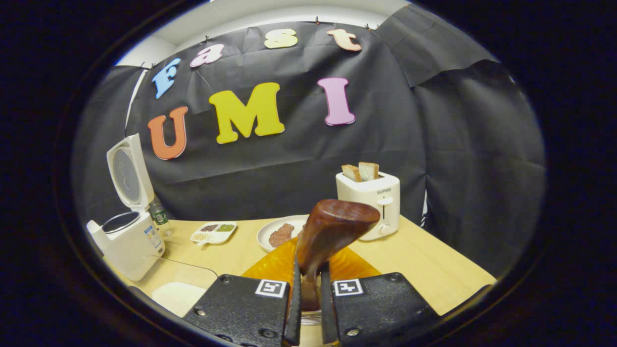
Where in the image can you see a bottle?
(159, 214)

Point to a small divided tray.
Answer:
(213, 231)

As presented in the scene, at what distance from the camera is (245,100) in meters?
0.662

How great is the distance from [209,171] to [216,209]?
0.772 ft

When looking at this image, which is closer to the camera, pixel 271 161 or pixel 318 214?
pixel 318 214

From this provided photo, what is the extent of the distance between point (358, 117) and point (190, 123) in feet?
2.849

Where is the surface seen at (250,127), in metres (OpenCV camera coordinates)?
(-0.277, -0.246, 0.695)

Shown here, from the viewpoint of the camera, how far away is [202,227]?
47.8 cm

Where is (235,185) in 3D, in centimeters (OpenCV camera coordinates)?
(-35.9, 6.8, 72.8)

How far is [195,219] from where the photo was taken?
0.702m

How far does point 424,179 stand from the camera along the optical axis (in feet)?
2.465

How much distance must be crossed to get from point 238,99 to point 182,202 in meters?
0.689

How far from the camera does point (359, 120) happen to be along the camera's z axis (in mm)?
730

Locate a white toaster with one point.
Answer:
(372, 202)

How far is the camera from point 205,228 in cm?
47.6

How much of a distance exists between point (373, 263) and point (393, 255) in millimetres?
52

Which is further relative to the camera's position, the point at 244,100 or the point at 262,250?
the point at 244,100

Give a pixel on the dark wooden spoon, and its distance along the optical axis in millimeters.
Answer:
(335, 226), 66 millimeters

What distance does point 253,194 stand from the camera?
2.443 ft

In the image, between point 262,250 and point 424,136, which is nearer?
point 262,250

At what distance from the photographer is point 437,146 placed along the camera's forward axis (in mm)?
603
